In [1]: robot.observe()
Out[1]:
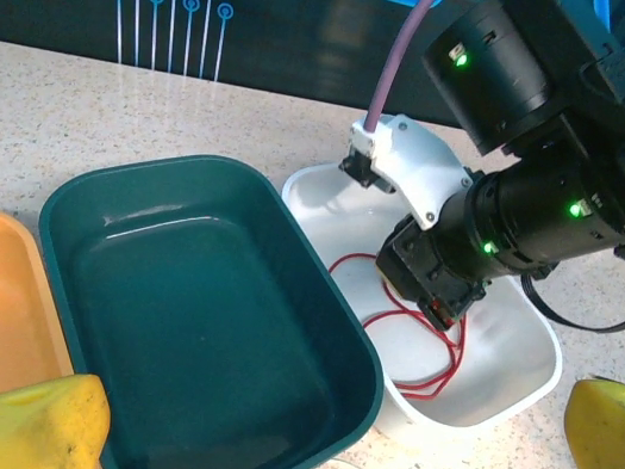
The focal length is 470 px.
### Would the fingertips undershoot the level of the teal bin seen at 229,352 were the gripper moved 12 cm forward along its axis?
yes

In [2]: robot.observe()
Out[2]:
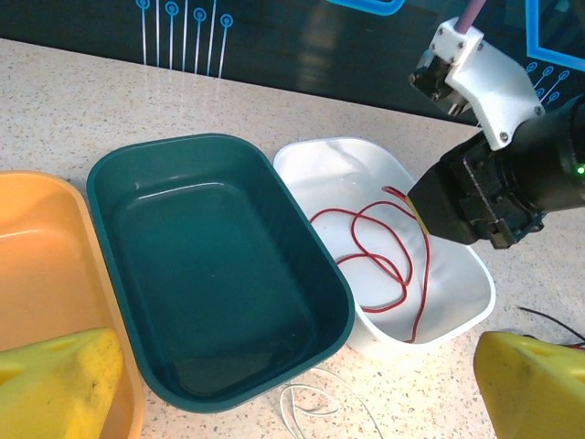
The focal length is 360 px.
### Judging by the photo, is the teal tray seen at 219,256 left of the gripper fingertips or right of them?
left

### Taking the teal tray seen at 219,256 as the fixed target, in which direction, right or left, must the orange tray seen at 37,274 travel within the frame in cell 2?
right

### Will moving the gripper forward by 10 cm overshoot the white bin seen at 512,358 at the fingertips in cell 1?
no

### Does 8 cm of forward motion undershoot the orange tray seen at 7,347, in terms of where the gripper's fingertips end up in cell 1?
yes

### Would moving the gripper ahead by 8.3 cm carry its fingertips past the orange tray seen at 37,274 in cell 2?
no

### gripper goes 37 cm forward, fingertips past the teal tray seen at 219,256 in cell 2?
yes

